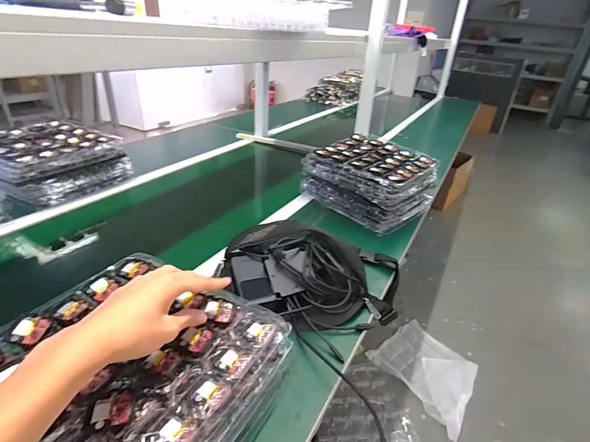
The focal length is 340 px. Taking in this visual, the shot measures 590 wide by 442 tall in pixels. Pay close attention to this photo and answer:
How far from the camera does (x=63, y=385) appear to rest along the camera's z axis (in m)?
0.265

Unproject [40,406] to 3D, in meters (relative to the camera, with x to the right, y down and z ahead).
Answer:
(-0.175, 0.129, 0.247)

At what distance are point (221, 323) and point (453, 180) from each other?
97.27 inches

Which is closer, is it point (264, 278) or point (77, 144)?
point (264, 278)

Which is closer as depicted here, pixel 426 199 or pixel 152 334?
pixel 152 334

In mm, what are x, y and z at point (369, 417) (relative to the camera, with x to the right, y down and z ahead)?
(244, 637, 1087)

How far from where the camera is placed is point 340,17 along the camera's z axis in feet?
3.613

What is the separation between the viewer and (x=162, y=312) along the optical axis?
35.8 centimetres

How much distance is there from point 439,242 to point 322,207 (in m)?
1.429

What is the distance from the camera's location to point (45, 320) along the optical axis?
0.435 metres

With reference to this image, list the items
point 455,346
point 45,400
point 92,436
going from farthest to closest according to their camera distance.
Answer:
1. point 455,346
2. point 92,436
3. point 45,400

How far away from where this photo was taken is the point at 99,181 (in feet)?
3.090

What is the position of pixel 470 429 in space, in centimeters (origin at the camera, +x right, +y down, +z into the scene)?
(59.5, 70.1, 110.9)

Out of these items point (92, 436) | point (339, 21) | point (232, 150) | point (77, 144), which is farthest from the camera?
point (232, 150)

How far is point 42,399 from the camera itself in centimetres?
25.0

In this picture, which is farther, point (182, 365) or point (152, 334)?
point (182, 365)

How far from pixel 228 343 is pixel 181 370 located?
5.8cm

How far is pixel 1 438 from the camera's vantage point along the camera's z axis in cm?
22.1

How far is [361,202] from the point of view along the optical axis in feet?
2.753

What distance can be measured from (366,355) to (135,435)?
1.180 m

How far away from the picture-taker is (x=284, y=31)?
0.651 m

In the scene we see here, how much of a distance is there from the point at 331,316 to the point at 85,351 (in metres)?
0.376

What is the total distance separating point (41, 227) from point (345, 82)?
196.8 cm
